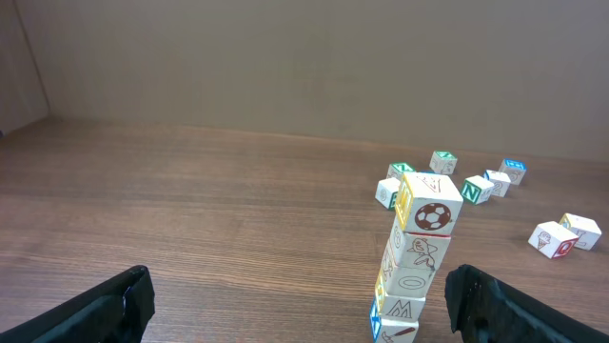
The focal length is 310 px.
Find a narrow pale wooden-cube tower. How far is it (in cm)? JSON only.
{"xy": [428, 199], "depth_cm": 18.6}
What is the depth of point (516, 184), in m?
0.51
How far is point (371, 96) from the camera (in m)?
0.58
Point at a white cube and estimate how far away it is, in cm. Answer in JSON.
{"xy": [553, 239], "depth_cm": 35.6}
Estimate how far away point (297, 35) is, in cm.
53.2
